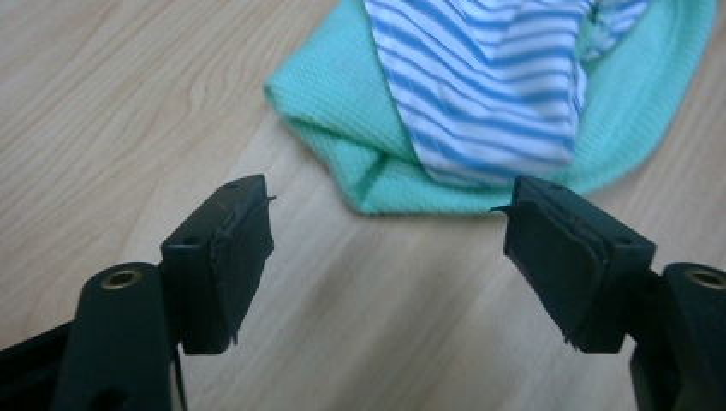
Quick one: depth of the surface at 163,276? 7.2 cm
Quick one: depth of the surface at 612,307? 6.9 cm
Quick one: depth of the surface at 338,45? 13.9 cm
